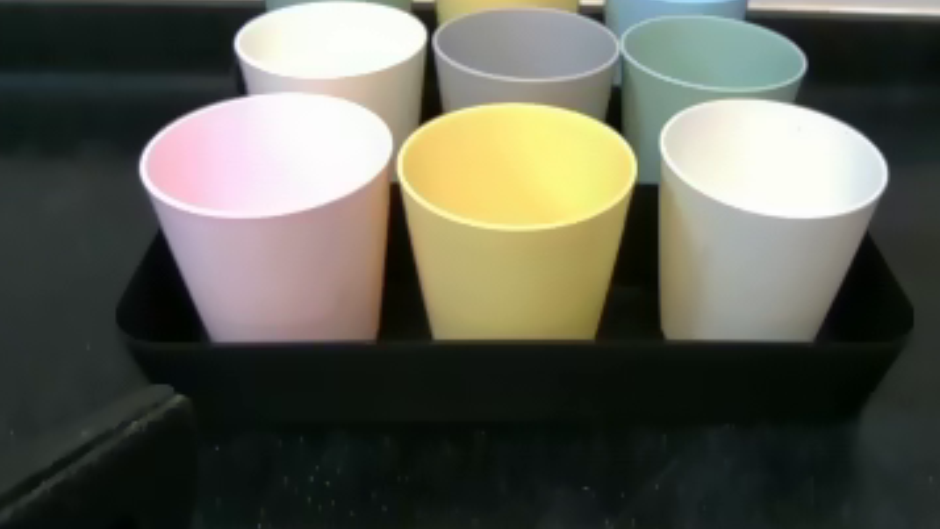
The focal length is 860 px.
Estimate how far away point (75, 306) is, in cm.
33.3
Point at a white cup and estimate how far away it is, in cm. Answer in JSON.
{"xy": [772, 188], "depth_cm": 31.1}
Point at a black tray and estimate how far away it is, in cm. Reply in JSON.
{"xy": [633, 377], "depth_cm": 27.7}
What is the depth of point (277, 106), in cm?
29.0
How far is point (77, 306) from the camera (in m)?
0.333
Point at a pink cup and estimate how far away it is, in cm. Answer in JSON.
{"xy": [264, 169], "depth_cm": 29.6}
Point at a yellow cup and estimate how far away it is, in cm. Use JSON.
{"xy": [514, 169], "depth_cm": 30.0}
